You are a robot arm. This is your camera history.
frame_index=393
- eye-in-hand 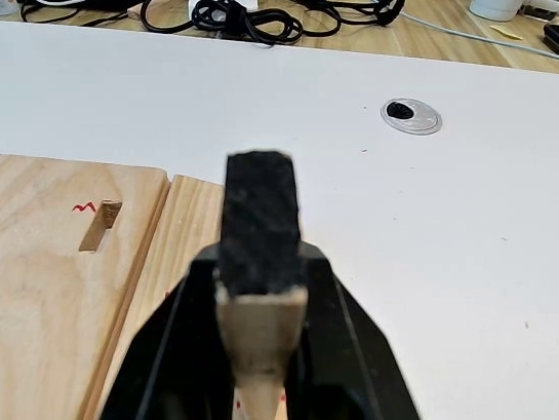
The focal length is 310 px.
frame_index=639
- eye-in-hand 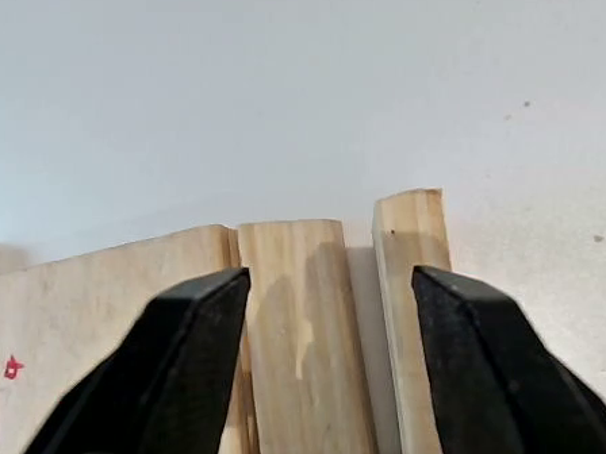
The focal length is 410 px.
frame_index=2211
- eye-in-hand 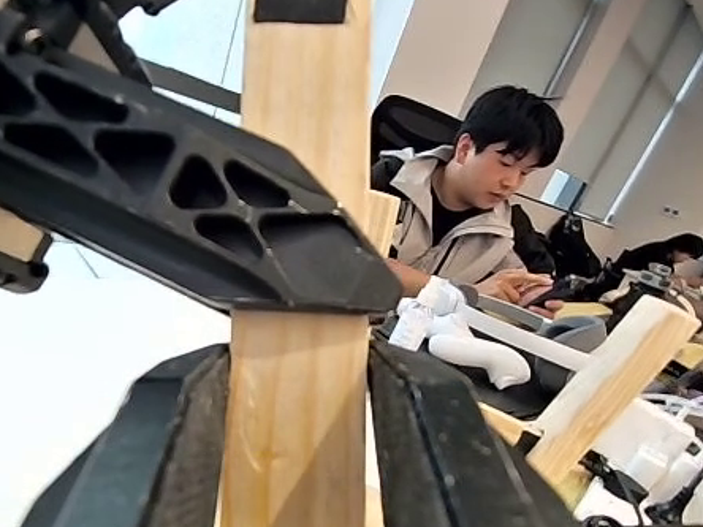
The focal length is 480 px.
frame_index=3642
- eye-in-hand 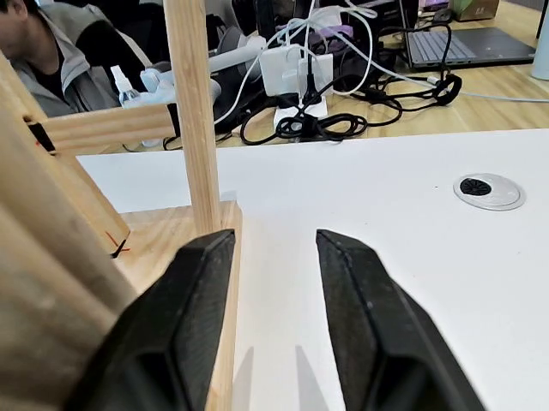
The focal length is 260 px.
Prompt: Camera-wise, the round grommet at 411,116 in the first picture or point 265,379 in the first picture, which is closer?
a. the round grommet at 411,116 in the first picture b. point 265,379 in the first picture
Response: b

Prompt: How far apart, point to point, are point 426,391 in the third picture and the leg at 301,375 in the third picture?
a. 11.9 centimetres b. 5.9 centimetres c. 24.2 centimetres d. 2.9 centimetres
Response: d

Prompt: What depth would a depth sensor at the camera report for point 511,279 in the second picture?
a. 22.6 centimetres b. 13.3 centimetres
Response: b

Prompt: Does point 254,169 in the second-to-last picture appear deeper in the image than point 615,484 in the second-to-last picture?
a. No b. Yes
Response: a

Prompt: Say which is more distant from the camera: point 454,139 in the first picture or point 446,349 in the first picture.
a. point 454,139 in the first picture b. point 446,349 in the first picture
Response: a

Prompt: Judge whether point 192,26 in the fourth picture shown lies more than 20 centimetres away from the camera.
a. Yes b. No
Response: b

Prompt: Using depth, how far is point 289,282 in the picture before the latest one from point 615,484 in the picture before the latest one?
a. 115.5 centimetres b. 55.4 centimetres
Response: b

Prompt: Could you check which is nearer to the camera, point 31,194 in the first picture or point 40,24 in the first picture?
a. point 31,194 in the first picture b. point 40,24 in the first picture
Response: a

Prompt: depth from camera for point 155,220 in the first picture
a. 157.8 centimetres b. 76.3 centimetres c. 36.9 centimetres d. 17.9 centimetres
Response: d

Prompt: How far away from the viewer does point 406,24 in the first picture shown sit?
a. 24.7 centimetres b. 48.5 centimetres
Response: b

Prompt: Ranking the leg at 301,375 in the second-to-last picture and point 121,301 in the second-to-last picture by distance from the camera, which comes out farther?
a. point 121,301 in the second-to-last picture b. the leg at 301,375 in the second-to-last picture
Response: a

